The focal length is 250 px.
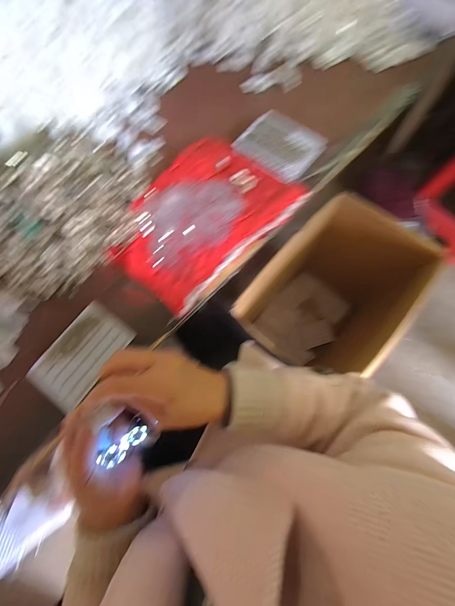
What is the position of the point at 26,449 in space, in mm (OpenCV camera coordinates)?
(-298, 218, 378)

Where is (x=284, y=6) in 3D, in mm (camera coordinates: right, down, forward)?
(123, -643, 552)

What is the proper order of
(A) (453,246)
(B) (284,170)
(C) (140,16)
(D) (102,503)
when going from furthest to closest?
(A) (453,246) → (C) (140,16) → (B) (284,170) → (D) (102,503)

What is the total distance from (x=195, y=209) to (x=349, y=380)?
1.173 ft

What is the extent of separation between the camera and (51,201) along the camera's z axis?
1.160 feet

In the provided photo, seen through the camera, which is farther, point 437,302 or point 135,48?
point 437,302

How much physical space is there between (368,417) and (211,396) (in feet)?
0.546

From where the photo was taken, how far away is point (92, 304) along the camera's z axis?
15.73 inches

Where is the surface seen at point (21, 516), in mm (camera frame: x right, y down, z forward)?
(-540, 561, 667)

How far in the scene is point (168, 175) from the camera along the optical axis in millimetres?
471

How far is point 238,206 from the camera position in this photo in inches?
17.54

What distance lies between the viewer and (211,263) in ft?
1.366

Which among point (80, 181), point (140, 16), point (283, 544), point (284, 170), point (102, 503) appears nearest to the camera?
point (283, 544)

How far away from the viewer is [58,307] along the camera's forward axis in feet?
1.290

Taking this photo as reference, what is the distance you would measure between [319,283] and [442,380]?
611 millimetres

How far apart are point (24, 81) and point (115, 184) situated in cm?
25.6

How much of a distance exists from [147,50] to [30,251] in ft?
1.699

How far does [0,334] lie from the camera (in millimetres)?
378

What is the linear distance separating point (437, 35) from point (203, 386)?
0.842m

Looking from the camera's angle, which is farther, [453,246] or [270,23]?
[453,246]

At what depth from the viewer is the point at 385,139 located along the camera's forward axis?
118.5 centimetres

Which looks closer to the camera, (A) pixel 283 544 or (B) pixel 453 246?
(A) pixel 283 544

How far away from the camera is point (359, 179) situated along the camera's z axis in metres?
1.348
